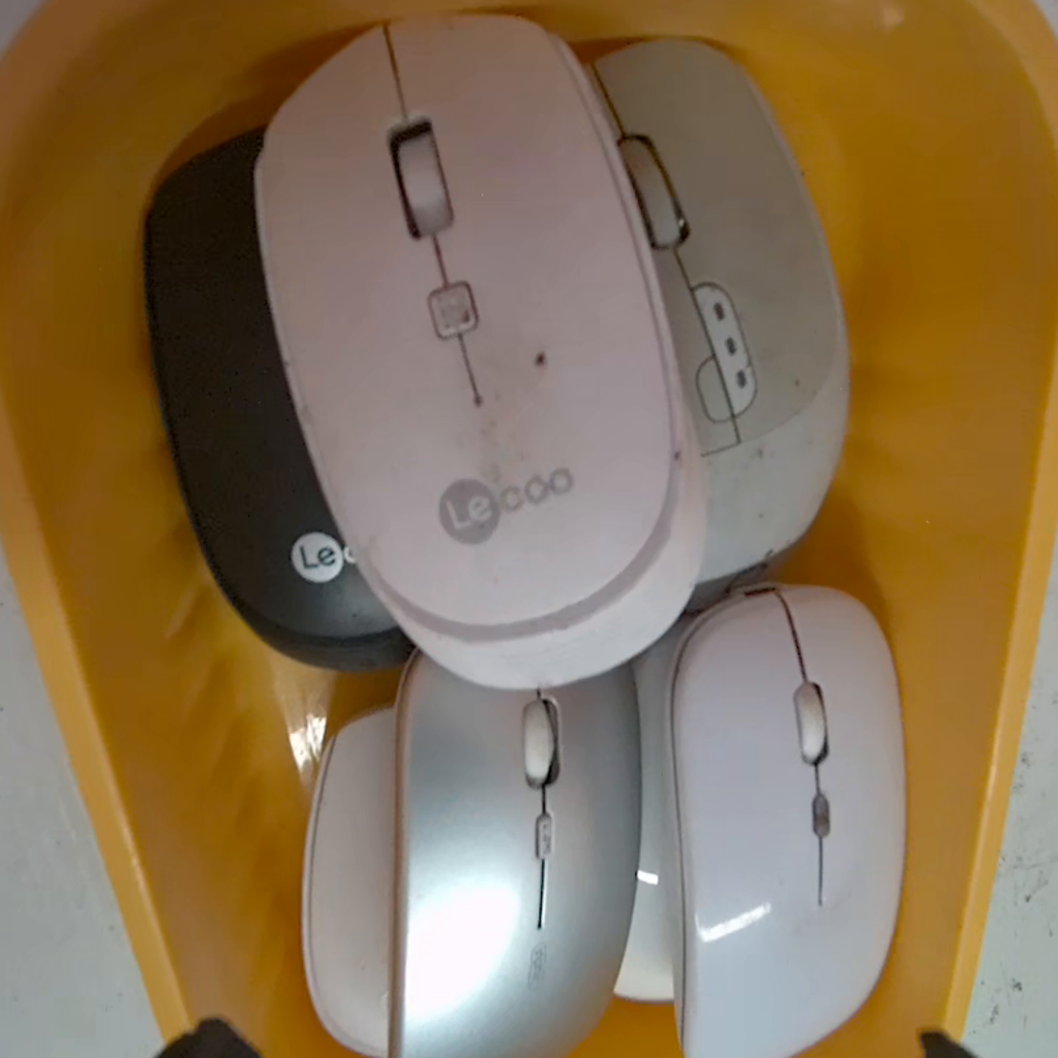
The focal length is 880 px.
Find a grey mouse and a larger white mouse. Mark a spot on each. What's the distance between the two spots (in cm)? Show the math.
Grey mouse: pixel (519, 763), depth ≈ 17.3 cm
Larger white mouse: pixel (466, 303), depth ≈ 12.6 cm
Difference in the image plane ≈ 7.0 cm
Depth difference = 17.3 − 12.6 = 4.7 cm
Distance = √(difference in the image plane² + depth difference²) = √(7.0² + 4.7²) = 8.4 cm
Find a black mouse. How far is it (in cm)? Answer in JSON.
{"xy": [290, 583], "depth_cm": 16.6}
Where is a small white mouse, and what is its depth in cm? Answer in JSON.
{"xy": [789, 752], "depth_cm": 17.9}
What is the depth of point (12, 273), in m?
0.12
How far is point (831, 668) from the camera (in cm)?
18.0
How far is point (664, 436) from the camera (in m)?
0.14
